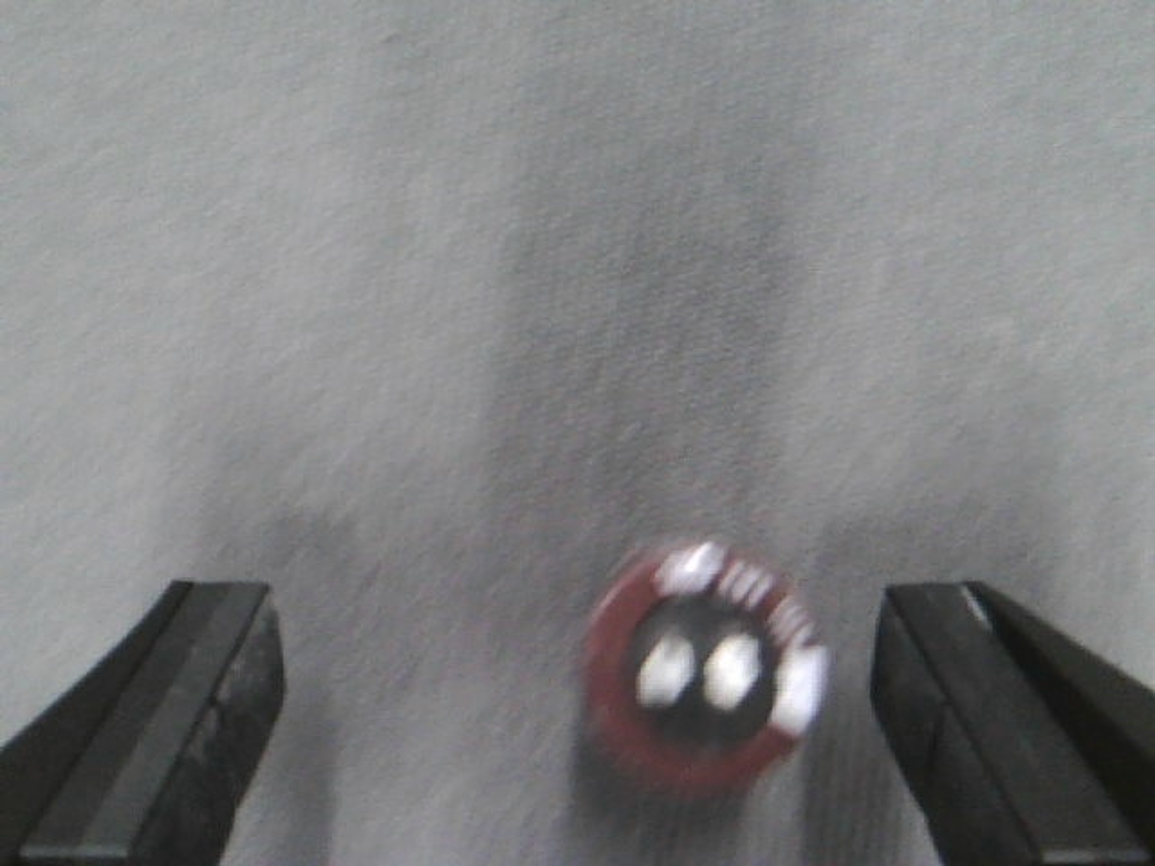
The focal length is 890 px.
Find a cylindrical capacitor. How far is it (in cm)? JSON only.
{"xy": [708, 663], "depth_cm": 11.5}
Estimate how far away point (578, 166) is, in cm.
15.4
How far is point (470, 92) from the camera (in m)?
0.156
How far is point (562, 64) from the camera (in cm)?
15.5
